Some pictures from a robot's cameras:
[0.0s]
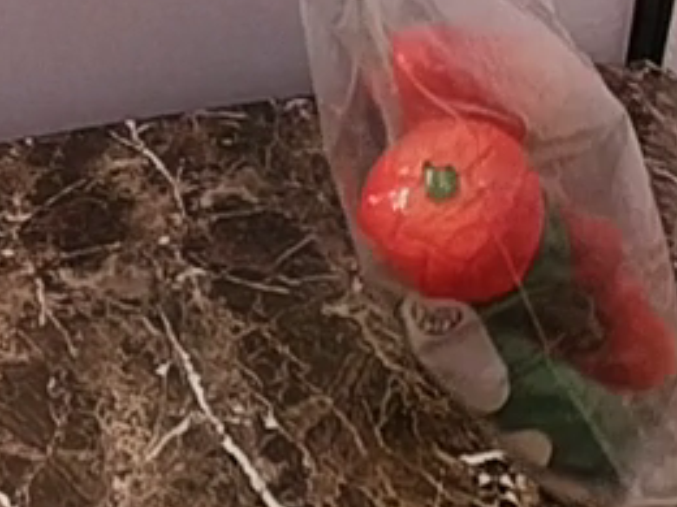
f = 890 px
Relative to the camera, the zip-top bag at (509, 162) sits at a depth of 27.1 cm.
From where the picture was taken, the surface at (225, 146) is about 67.6 cm away.
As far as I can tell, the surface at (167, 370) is 46.8 cm from the camera.
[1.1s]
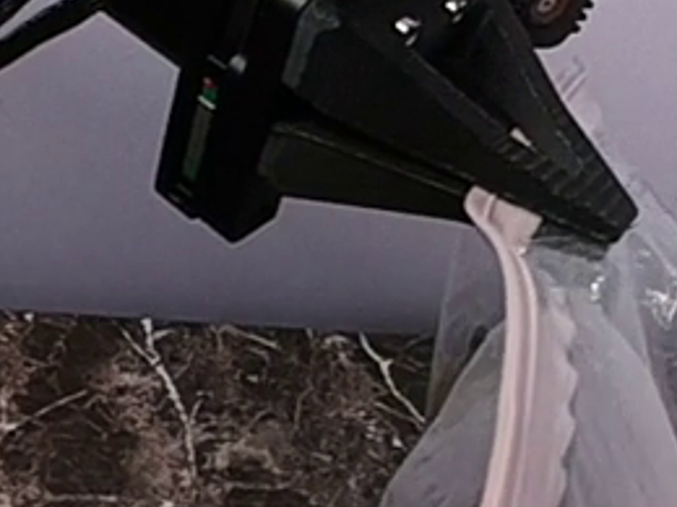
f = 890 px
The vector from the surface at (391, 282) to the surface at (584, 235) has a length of 52.8 cm.
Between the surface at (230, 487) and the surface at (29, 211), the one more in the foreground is the surface at (230, 487).
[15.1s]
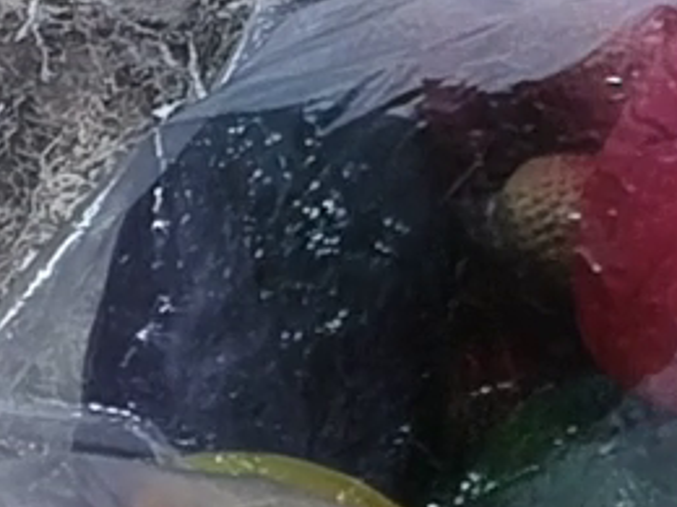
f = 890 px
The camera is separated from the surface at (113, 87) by 31.1 cm.
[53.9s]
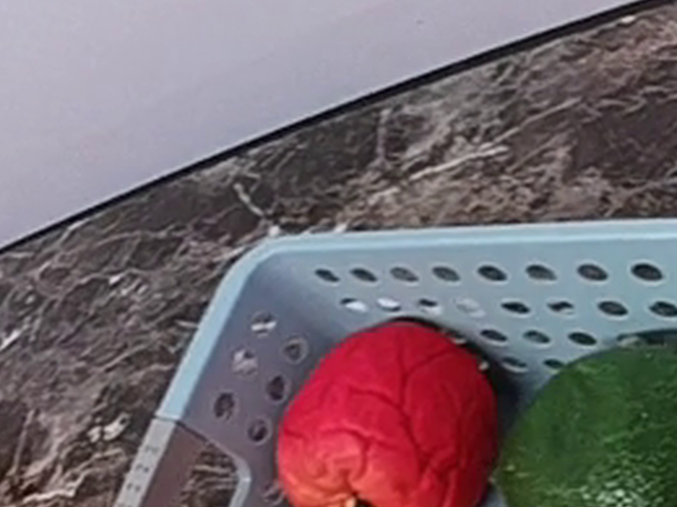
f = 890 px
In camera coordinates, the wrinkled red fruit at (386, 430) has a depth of 23.8 cm.
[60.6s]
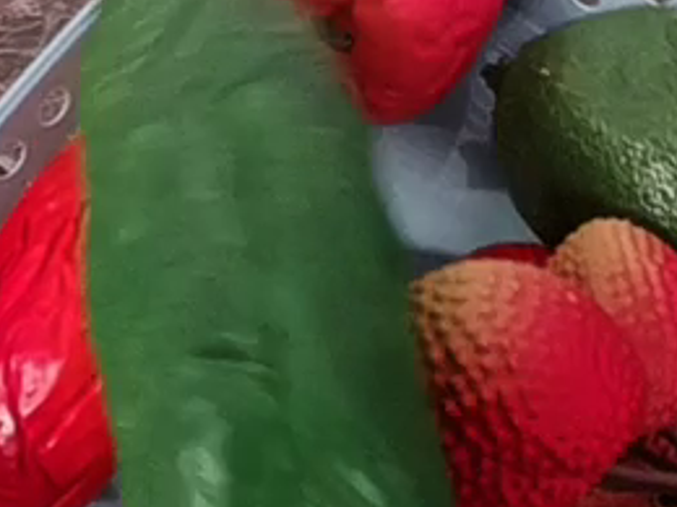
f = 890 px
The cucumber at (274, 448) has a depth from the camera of 7.7 cm.
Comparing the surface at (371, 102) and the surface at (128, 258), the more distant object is the surface at (371, 102).
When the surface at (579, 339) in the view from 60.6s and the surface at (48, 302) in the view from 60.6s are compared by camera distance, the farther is the surface at (48, 302) in the view from 60.6s.
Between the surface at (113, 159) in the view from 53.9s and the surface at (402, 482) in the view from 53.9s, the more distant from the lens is the surface at (113, 159) in the view from 53.9s.
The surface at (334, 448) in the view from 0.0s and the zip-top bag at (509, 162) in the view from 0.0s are 20.4 cm apart.
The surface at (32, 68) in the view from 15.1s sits 32.0 cm from the camera.
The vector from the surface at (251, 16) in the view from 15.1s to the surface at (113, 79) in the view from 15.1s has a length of 6.9 cm.
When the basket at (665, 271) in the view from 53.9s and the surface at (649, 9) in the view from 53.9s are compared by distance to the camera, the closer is the basket at (665, 271) in the view from 53.9s.
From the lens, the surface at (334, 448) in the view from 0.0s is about 42.4 cm away.
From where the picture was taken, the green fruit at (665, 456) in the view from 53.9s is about 19.1 cm away.
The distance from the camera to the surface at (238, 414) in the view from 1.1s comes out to 55.7 cm.
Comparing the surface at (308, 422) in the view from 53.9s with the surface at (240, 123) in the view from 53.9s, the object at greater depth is the surface at (240, 123) in the view from 53.9s.
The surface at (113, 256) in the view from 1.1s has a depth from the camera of 65.7 cm.
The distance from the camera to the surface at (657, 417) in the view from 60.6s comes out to 13.5 cm.
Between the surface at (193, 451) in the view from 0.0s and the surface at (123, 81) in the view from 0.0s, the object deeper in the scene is the surface at (123, 81) in the view from 0.0s.
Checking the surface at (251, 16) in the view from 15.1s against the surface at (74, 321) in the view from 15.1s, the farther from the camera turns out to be the surface at (251, 16) in the view from 15.1s.
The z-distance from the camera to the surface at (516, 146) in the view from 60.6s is 18.5 cm.
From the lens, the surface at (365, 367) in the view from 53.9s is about 25.1 cm away.
